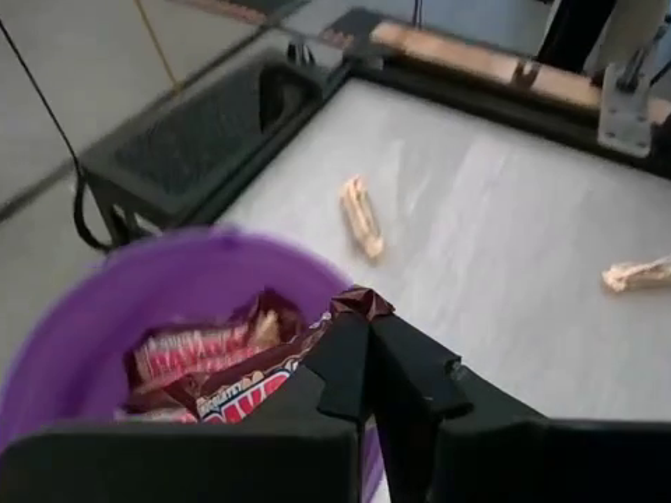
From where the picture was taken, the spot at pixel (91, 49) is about 2.182 meters away.
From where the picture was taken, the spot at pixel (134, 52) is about 2.196 meters away.
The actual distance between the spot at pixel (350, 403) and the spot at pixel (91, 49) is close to 2.635 meters.
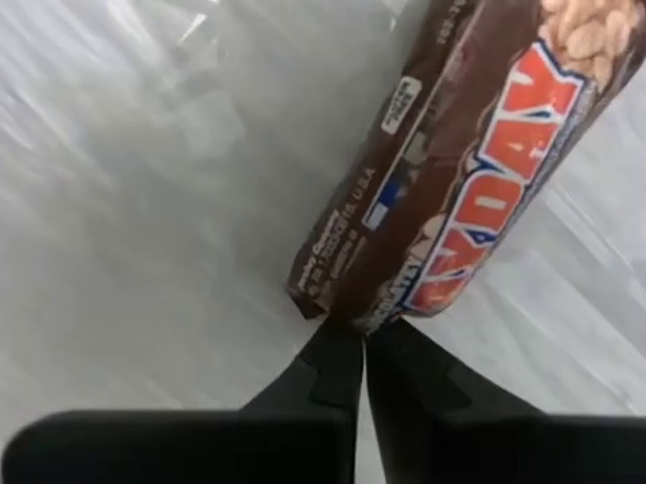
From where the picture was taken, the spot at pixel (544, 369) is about 0.114 meters away.
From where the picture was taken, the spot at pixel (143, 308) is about 0.099 meters away.
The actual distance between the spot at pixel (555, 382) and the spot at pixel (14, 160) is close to 0.137 meters.
